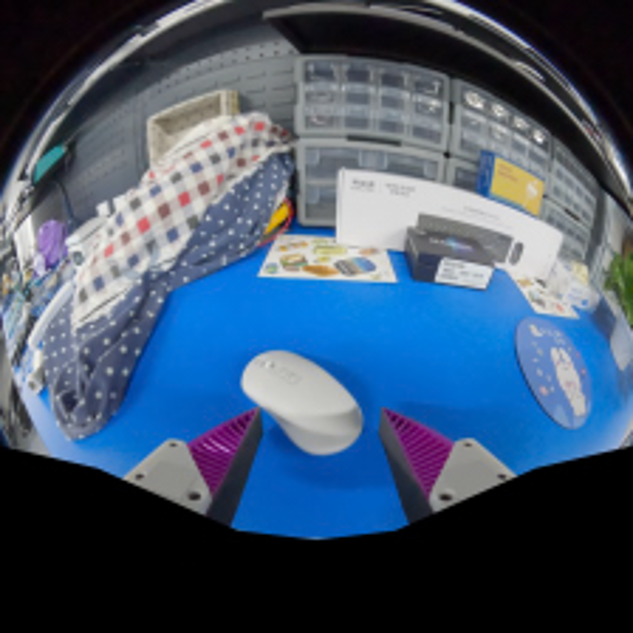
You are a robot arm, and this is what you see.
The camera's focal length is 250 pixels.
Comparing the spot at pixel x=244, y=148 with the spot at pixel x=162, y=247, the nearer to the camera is the spot at pixel x=162, y=247.
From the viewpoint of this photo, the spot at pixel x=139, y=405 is one hundred ninety-eight millimetres away.
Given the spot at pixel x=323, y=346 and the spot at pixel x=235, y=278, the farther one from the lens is the spot at pixel x=235, y=278.
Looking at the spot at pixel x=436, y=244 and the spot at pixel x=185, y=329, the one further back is the spot at pixel x=436, y=244.
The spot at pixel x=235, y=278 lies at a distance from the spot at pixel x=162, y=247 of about one hundred twenty-seven millimetres.
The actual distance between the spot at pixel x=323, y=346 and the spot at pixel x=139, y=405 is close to two hundred sixteen millimetres.
